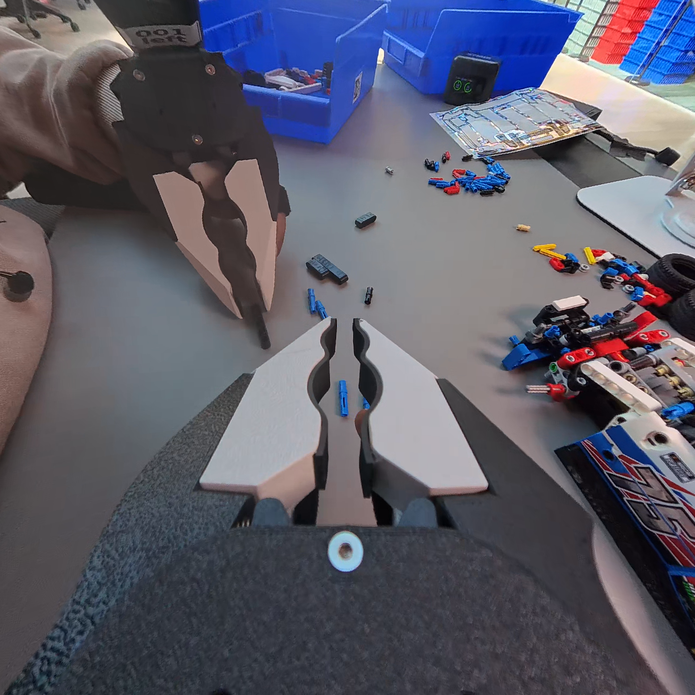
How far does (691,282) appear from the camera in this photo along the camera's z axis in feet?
0.793

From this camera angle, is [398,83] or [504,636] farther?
[398,83]

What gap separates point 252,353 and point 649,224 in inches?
17.33

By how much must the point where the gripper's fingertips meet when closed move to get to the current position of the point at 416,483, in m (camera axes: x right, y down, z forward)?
(0.015, 0.045, -0.088)

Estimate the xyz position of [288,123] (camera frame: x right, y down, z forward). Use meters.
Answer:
(-0.076, -0.289, 0.376)

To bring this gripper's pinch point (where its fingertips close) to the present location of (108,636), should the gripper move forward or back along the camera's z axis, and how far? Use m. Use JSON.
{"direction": "back", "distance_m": 0.112}

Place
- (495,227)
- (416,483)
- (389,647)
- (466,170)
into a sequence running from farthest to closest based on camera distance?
(466,170), (495,227), (416,483), (389,647)

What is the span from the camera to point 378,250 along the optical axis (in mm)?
278

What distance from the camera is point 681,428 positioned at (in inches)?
5.54

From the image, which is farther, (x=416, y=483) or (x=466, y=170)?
(x=466, y=170)

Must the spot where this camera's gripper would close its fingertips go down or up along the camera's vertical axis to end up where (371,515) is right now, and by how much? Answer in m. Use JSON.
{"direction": "down", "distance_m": 0.104}

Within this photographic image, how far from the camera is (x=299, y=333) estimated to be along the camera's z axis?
21.9 centimetres

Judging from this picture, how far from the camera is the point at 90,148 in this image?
257 millimetres

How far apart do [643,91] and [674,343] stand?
4.749 metres

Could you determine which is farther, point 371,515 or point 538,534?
point 371,515

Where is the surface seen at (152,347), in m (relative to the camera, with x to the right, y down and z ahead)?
(-0.137, 0.000, 0.204)

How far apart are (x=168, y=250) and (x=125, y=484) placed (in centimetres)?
19.6

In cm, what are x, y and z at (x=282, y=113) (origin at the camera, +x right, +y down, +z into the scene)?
(-8.2, -29.4, 36.6)

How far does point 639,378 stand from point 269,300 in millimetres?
239

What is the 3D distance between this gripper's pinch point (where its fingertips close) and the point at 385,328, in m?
0.079

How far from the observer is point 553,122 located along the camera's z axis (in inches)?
16.40

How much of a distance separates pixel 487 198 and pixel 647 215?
0.180m

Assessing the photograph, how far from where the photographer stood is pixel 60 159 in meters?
0.269

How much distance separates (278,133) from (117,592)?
48.0 centimetres

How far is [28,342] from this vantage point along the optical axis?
0.191 m

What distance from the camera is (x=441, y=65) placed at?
495 mm

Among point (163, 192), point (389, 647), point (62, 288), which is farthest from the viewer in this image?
point (62, 288)
